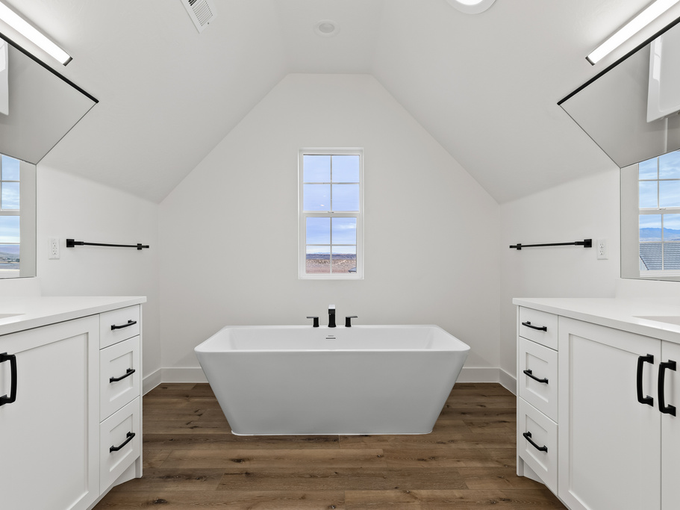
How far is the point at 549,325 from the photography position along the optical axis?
65.1 inches

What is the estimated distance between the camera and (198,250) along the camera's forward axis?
3248 millimetres

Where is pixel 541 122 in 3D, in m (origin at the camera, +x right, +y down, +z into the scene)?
(1.18, -0.78, 2.18)

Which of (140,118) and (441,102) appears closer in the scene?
(140,118)

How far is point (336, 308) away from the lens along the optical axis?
10.7 ft

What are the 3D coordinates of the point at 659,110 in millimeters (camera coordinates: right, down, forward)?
(1316, -597, 1542)

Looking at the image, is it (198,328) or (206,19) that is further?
(198,328)

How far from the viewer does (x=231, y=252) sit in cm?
325

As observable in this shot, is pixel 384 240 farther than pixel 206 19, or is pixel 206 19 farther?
pixel 384 240

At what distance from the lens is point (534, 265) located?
9.13 ft

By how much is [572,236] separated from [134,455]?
2802 mm

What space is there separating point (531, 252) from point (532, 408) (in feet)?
4.59

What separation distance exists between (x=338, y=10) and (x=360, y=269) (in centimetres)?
198

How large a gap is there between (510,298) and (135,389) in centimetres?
277

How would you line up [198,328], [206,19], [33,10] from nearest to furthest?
[33,10] → [206,19] → [198,328]

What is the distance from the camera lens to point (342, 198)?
3382 millimetres

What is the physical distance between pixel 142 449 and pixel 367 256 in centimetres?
213

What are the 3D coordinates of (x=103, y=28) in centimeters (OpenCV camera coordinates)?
(-106, -101, 163)

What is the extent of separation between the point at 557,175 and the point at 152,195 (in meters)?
3.05

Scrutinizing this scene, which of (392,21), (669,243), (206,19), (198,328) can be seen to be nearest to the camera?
(669,243)

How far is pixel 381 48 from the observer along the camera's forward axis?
112 inches

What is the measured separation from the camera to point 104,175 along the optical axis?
7.80 feet

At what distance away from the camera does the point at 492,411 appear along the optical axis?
267cm
